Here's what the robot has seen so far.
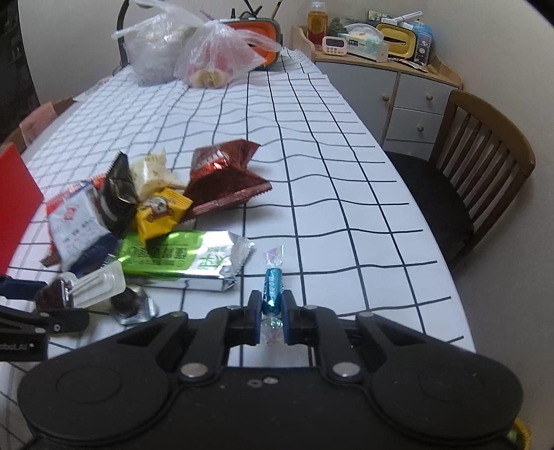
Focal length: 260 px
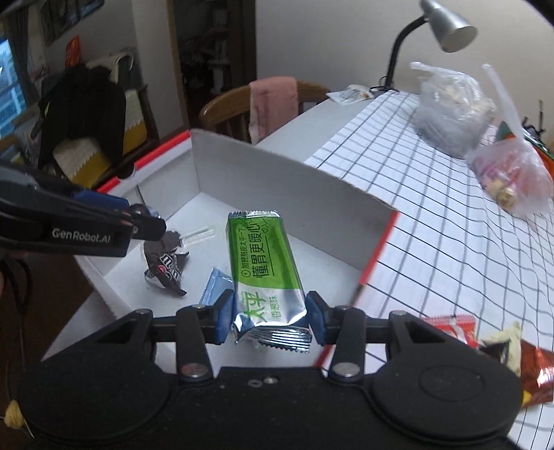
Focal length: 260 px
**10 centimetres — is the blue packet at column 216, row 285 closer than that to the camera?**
No.

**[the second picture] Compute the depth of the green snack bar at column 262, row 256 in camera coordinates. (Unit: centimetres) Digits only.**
16.1

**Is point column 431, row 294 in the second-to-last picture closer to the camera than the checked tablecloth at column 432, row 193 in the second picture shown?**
Yes.

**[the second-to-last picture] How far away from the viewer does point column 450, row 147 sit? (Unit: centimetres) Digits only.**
77.5

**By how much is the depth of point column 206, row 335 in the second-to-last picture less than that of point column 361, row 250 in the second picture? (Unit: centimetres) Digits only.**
20.1

